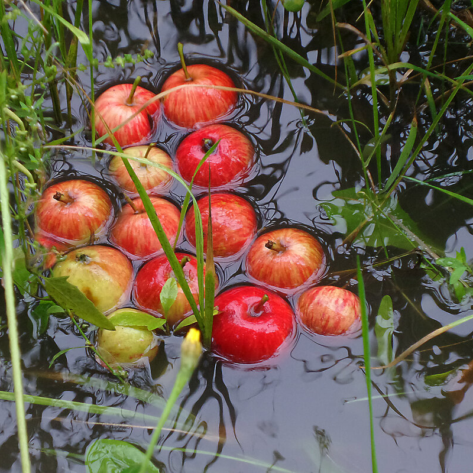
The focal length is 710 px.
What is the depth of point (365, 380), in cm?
55.1
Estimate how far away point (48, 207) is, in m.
0.618
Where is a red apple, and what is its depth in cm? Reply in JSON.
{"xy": [157, 281], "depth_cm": 58.0}
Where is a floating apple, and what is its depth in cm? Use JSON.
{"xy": [250, 324], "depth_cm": 55.8}
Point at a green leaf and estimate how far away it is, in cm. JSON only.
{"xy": [75, 301], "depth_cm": 51.6}
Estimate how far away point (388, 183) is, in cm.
62.0
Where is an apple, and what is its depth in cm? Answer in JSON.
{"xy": [197, 94], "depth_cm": 66.8}
